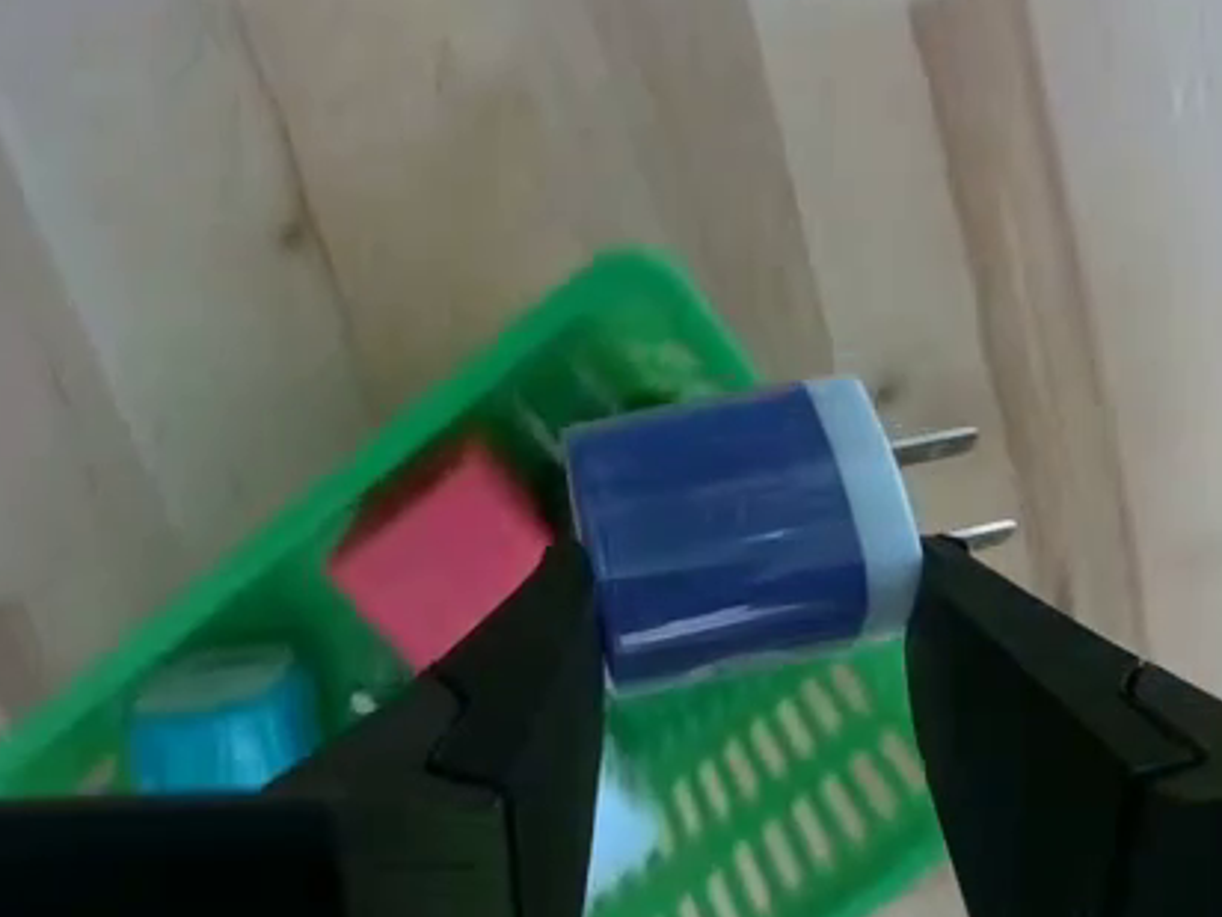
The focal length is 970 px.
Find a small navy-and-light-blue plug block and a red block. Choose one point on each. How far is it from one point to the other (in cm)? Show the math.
Small navy-and-light-blue plug block: at (737, 532), depth ≈ 10.0 cm
Red block: at (443, 565), depth ≈ 16.0 cm
Gap in the image plane ≈ 4.7 cm
Depth gap = 16.0 - 10.0 = 6.0 cm
Distance = √(gap in the image plane² + depth gap²) = √(4.7² + 6.0²) = 7.6 cm
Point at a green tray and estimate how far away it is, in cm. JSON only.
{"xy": [748, 793], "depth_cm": 18.9}
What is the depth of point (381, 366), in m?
0.184
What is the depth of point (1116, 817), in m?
0.062
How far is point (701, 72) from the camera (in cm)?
18.2
